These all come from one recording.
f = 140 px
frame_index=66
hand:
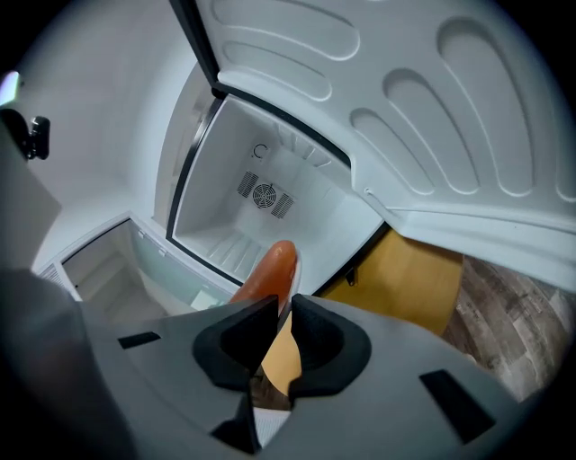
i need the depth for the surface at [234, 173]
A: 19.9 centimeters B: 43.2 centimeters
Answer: B
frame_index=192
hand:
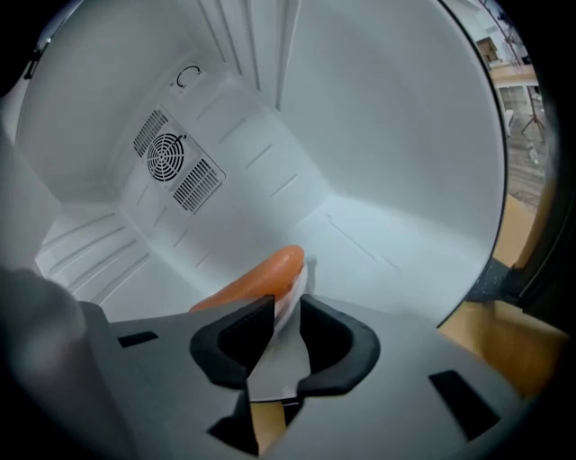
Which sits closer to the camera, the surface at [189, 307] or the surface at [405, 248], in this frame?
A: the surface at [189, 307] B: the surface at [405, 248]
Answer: B
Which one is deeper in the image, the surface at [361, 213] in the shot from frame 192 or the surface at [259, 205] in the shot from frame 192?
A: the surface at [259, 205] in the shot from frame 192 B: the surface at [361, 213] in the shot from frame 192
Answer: A
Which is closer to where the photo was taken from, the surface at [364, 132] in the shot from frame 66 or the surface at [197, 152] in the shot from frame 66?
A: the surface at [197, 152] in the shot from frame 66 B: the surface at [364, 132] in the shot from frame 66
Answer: B
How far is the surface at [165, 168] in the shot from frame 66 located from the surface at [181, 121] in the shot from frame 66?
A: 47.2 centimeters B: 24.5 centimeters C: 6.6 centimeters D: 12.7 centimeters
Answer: A
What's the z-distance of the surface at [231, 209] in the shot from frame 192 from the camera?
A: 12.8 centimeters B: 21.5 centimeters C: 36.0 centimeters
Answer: B
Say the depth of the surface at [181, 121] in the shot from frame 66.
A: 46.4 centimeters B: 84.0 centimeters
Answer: B
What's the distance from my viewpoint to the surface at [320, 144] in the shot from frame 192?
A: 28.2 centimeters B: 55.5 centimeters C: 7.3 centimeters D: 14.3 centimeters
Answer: D
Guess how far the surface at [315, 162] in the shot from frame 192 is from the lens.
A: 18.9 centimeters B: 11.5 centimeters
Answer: A
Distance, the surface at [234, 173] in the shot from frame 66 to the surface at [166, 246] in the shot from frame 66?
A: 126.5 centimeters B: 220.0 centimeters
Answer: A
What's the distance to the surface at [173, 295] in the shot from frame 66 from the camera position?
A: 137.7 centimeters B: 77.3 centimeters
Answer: A
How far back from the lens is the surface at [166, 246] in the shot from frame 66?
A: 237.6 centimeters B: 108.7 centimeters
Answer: B
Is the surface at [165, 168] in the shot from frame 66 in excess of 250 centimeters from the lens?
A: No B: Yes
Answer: A
